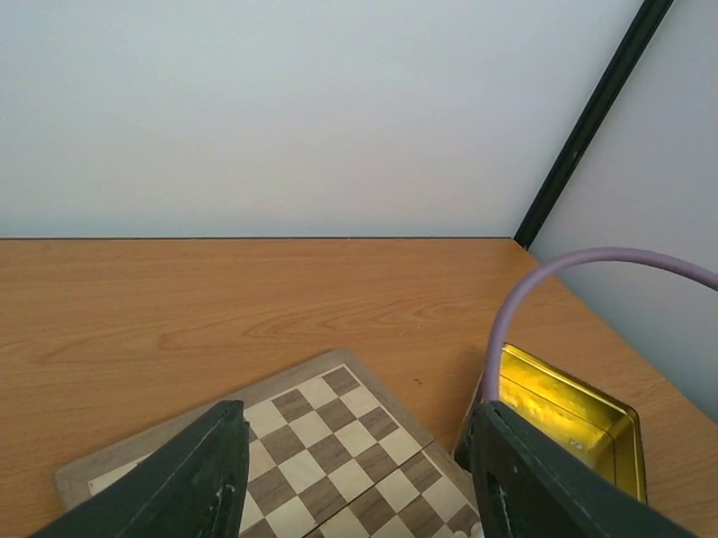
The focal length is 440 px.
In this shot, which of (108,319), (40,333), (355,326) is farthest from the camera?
(355,326)

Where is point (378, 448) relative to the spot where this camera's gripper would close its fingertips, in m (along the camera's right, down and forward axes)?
(0.020, 0.130, 0.307)

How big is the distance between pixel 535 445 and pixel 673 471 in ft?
1.942

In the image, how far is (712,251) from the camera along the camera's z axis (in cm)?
65.4

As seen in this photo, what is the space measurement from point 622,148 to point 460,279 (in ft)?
1.252

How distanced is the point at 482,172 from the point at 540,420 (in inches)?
18.05

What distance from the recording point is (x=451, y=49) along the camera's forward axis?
627 mm

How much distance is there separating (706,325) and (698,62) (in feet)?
1.321

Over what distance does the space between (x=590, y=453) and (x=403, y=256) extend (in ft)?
1.275

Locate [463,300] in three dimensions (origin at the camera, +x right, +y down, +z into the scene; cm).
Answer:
(16.8, 4.7, 68.0)

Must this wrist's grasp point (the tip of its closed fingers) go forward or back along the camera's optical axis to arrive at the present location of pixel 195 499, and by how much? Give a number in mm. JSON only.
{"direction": "back", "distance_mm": 28}

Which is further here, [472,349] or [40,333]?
[472,349]

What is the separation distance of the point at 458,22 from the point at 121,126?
0.465m

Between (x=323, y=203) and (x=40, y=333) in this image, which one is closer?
(x=40, y=333)

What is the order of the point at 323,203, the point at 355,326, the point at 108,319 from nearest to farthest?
1. the point at 108,319
2. the point at 355,326
3. the point at 323,203

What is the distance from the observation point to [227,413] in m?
0.084

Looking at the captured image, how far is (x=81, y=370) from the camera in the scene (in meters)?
0.417

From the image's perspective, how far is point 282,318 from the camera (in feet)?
1.791

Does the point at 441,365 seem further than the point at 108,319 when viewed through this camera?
Yes

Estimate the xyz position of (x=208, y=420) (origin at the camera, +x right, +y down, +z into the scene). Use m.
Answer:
(-0.027, 0.028, 0.080)

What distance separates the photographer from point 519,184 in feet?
2.828

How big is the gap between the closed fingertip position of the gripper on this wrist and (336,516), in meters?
0.296

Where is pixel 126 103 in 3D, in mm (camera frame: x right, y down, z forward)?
(-270, -197, 513)

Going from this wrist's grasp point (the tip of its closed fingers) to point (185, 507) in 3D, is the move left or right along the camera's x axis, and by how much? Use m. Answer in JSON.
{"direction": "left", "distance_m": 0.026}

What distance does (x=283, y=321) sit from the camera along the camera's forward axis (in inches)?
21.41

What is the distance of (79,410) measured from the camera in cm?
38.5

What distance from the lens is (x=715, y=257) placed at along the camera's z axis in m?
0.651
